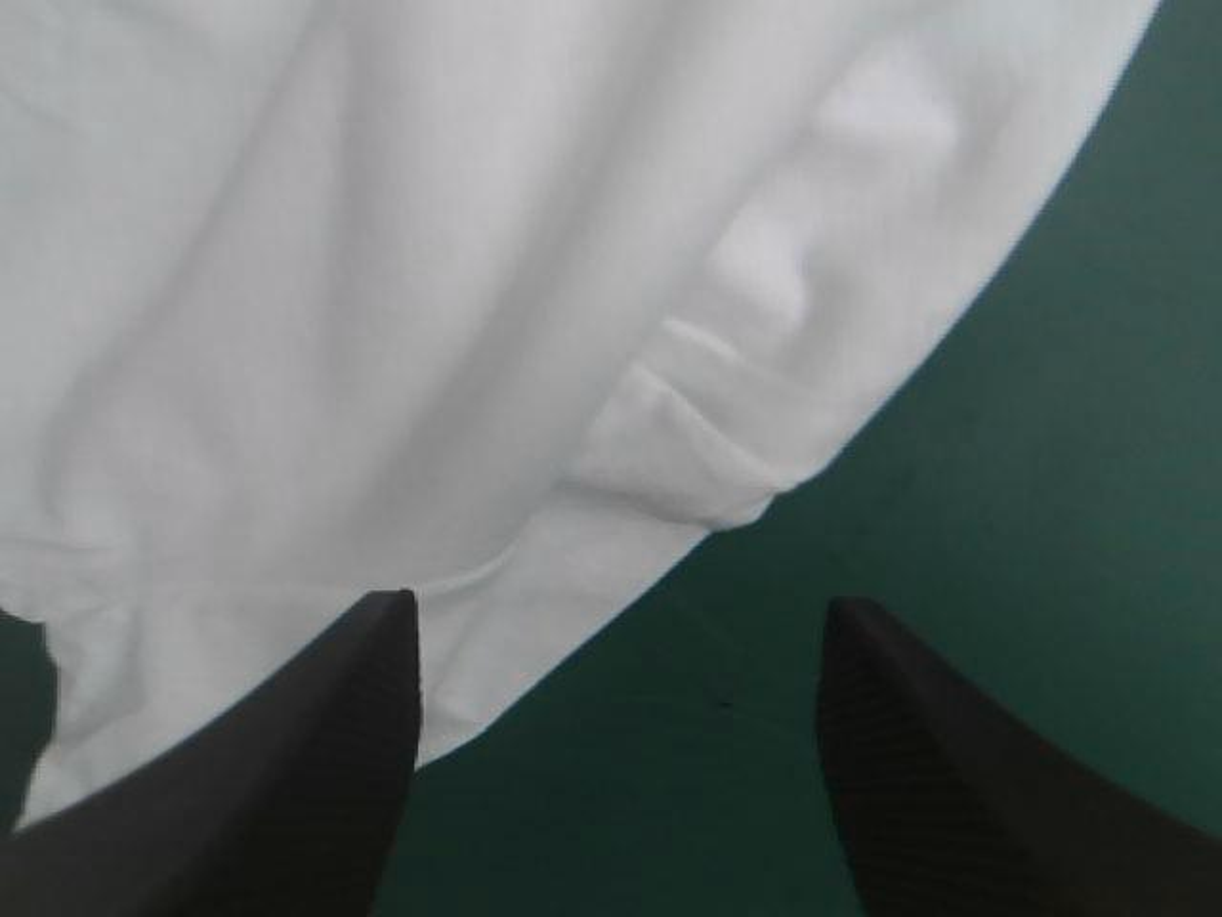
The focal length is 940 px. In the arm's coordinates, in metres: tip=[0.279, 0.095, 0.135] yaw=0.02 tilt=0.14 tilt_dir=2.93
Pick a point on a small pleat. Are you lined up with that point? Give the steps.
Small pleat: at (697, 449)
Going straight down, the gripper lands at: (655, 503)
Gap right in the picture ≈ 0.007 m
Gap up in the picture ≈ 0.013 m
Picture right, in the arm's axes = (cos(yaw), sin(yaw)) = (cos(0.02), sin(0.02)) = (1.000, 0.020)
Picture up, in the arm's axes = (-sin(yaw), cos(yaw)) = (-0.020, 1.000)
Move = gap right × picture right + gap up × picture up = 0.007 × (1.000, 0.020) + 0.013 × (-0.020, 1.000) = (0.007, 0.013) m
Target = tip + move = (0.279, 0.095) + (0.007, 0.013) = (0.286, 0.108) m
Distance to move = √(0.007² + 0.013²) = 0.015 m
Lined up (within 0.02 m)? 0.015 < 0.02, so yes
